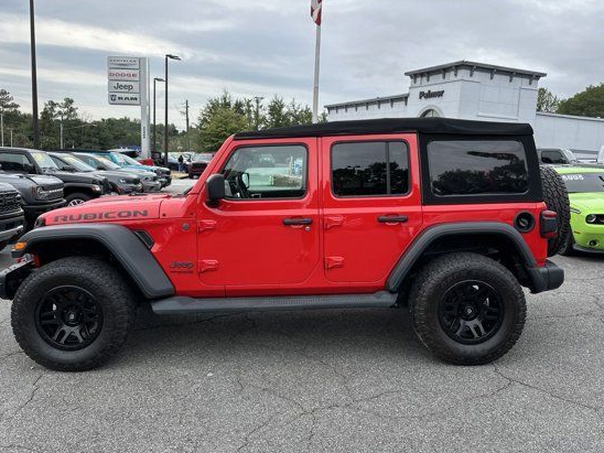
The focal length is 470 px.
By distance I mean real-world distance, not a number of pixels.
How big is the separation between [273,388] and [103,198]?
2.30 metres

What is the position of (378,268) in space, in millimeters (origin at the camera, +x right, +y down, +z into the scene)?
(572, 312, 3547)

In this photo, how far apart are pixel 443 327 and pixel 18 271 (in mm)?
3281

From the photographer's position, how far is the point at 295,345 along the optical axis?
13.0ft

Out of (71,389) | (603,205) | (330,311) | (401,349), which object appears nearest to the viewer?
(71,389)

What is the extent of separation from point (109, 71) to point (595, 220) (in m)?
30.3

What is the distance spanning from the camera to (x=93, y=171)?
519 inches

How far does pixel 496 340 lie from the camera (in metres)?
3.54

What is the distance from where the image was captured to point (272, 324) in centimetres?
442

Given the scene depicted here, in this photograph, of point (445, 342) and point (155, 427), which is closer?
point (155, 427)

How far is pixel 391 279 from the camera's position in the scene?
352 centimetres

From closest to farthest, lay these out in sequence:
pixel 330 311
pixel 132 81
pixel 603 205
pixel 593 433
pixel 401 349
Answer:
pixel 593 433
pixel 401 349
pixel 330 311
pixel 603 205
pixel 132 81

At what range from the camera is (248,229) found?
11.4ft

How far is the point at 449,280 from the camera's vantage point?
11.3ft

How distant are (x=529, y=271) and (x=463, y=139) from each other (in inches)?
44.3

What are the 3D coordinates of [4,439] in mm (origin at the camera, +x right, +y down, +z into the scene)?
(-1650, 1181, 2668)

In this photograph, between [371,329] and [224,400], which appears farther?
[371,329]

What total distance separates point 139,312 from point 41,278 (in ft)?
4.89

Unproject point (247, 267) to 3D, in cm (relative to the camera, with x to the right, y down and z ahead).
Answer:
(-40, 30, 351)

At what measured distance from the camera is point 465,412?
2930 millimetres

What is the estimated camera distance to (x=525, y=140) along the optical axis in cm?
366

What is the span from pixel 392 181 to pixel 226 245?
1327 mm
